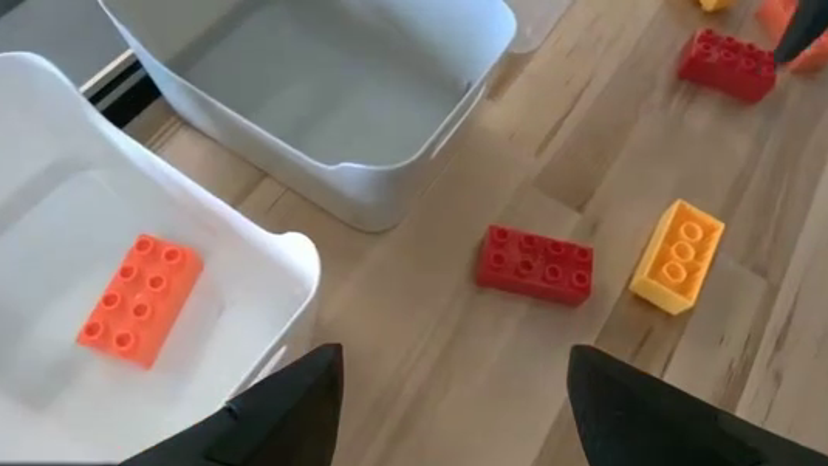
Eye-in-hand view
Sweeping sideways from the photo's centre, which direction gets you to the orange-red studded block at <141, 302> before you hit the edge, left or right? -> left
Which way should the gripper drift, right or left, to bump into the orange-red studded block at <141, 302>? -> left
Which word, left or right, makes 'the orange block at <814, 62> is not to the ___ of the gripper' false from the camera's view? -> right
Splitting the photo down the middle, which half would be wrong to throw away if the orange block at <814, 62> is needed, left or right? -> right
